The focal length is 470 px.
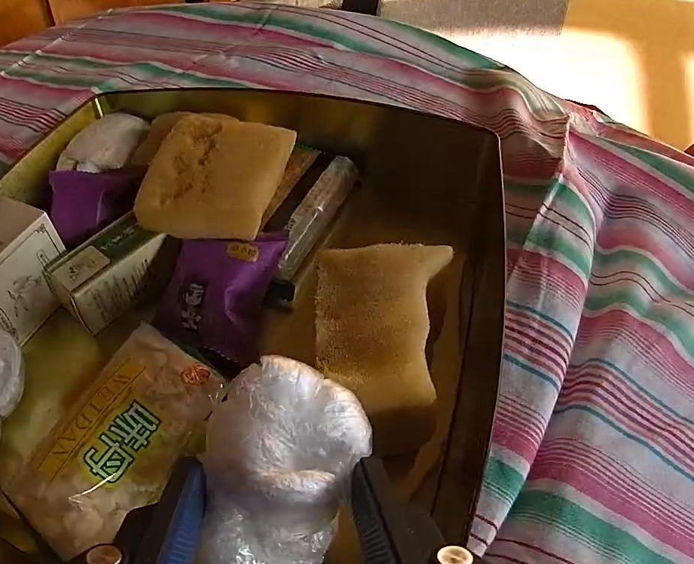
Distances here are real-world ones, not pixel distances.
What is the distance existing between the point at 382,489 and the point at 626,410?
0.546 feet

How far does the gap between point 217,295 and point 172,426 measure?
5.9 centimetres

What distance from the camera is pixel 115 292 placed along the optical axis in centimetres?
20.1

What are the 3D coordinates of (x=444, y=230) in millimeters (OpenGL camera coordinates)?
(56, 30, -264)

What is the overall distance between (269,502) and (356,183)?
21.3 centimetres

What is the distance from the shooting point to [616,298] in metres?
0.24

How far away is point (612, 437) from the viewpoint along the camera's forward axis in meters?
0.18

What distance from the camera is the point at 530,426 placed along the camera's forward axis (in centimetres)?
18.5

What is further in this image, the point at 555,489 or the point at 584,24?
the point at 584,24

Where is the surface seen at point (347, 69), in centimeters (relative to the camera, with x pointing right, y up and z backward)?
(0.6, 19.6, -39.8)

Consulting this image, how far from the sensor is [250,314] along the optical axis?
0.655ft

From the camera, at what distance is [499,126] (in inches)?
13.31

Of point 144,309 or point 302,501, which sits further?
point 144,309

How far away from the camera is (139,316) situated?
0.21m

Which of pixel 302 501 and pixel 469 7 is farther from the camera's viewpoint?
pixel 469 7

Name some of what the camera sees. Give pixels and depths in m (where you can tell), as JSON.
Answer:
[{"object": "gold metal tin", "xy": [484, 302]}, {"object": "snack bag", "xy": [108, 445], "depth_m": 0.139}]

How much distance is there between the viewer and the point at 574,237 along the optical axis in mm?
253

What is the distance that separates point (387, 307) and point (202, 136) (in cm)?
12.5
